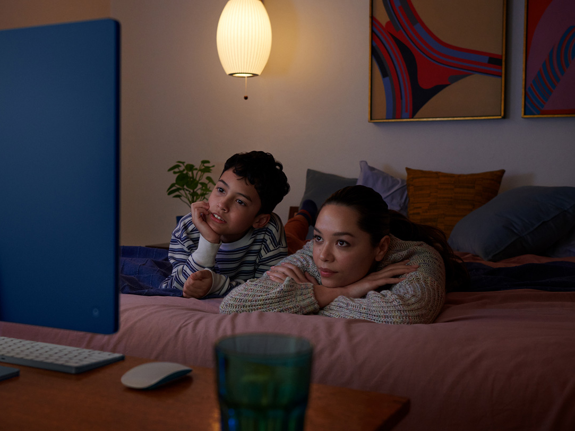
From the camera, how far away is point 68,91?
649 millimetres

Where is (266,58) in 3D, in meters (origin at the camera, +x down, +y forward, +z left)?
(-0.93, 3.38, 0.12)

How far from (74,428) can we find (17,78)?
1.37ft

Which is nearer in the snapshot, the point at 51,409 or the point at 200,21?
the point at 51,409

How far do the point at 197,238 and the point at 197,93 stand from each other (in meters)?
2.17

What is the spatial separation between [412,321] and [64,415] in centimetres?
84

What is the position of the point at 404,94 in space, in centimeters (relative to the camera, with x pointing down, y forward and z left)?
(-68, 324, -66)

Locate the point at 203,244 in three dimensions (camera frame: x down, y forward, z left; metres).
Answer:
(0.09, 1.68, 0.25)

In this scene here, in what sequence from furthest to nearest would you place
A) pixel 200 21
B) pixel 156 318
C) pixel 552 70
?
1. pixel 200 21
2. pixel 552 70
3. pixel 156 318

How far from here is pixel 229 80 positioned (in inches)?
146

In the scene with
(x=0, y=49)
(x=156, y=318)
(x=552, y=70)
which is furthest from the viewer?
(x=552, y=70)

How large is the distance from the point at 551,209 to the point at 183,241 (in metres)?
1.54

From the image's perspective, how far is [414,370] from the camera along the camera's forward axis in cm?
102

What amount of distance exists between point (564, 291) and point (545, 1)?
1.92m

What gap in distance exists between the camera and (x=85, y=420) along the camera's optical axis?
57 cm

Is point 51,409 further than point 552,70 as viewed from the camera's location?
No

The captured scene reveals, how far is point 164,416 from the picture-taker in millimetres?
586

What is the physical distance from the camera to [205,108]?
3797 millimetres

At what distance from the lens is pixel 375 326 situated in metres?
1.18

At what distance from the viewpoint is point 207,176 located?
144 inches

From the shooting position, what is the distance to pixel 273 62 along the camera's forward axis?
3584 mm

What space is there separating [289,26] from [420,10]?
80 centimetres

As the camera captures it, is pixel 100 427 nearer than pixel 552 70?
Yes
